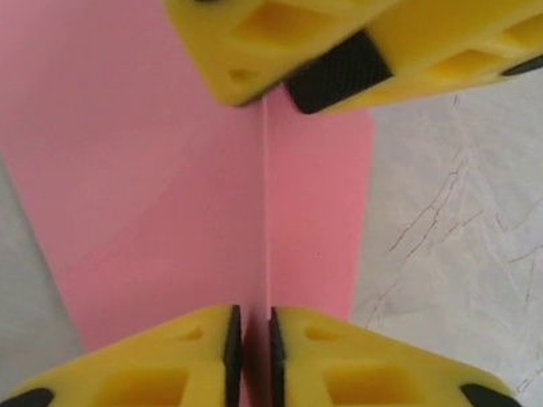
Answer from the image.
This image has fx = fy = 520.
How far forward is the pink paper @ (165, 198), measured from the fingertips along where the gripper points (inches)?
1.8 inches
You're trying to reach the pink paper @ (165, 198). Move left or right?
left
